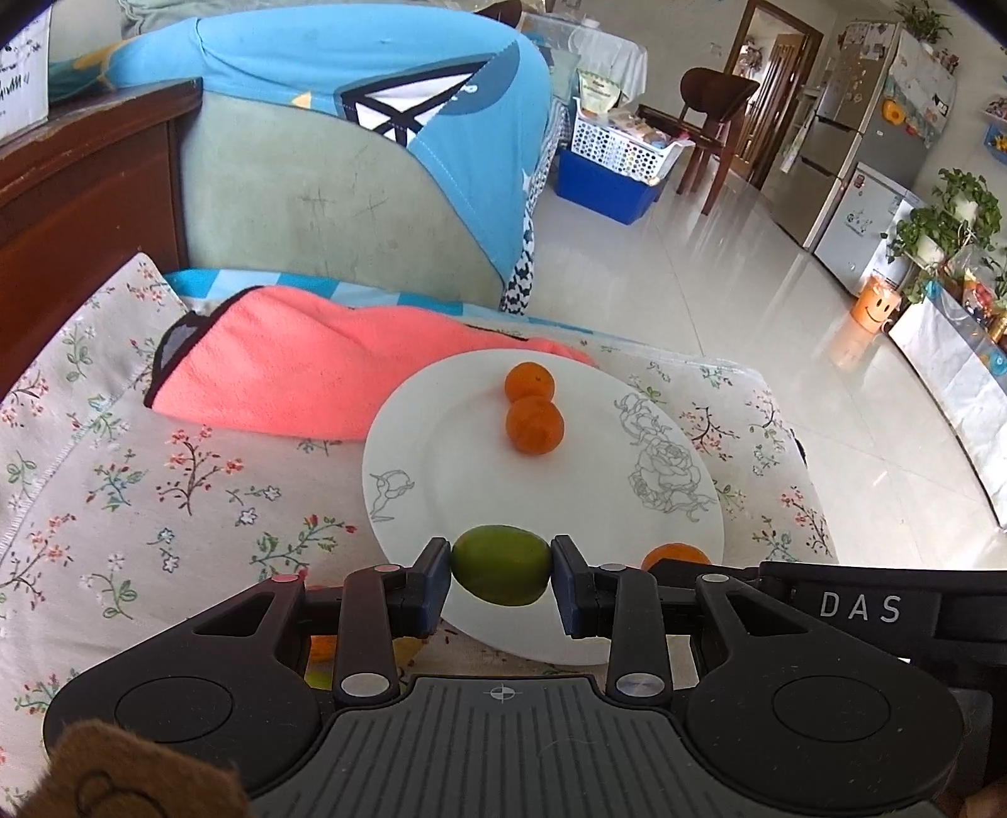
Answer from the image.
Operator: Were the fridge seen at (x=875, y=202) exchanged with an item placed at the very middle of the picture, in which direction, right or left, would the fridge seen at (x=875, y=202) be carried?
Robot: left
Operator: Suppose the orange seen at (x=533, y=418) and the green fruit seen at (x=501, y=564) were aligned directly in front of the lens, one behind the other. Which would be hidden, the orange seen at (x=533, y=418) or the green fruit seen at (x=501, y=564)?
Robot: the orange
